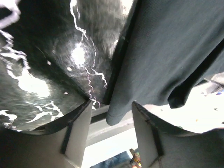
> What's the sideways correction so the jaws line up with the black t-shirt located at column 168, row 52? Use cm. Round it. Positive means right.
5
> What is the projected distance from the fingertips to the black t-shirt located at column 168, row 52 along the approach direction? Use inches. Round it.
1
